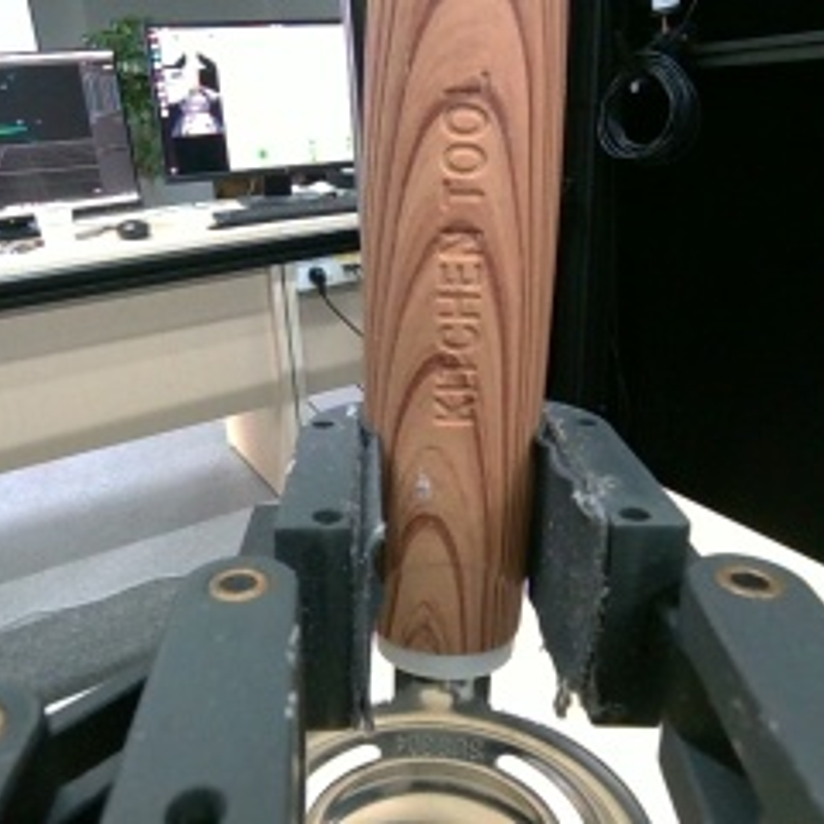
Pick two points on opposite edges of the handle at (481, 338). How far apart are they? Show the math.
Physical size ~ 2.4 cm
Edge pixels: (365, 334), (546, 341)
Size in pixels = sqrt((546 - 365)**2 + (341 - 334)**2) = 181 px
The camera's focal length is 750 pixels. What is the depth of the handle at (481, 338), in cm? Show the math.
Depth = focal length * physical size / size in pixels = 750 * 2.4 / 181 = 9.9 cm
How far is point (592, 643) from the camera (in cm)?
8.2
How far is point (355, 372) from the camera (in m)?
1.920
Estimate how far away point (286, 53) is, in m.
1.952
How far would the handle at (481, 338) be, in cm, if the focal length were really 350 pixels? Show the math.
Depth = focal length * physical size / size in pixels = 350 * 2.4 / 181 = 4.6 cm
